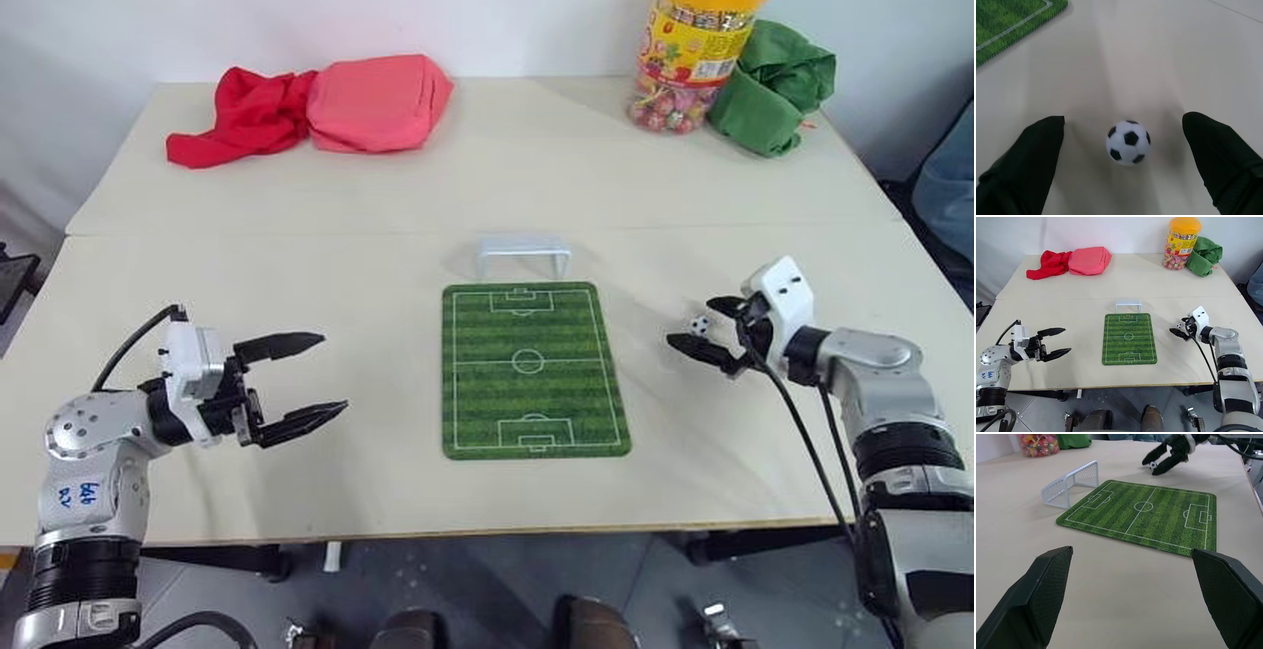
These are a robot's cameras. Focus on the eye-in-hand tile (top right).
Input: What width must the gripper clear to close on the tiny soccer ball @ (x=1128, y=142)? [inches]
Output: 0.9 inches
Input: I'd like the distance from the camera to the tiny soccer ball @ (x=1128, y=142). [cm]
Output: 8.9 centimeters
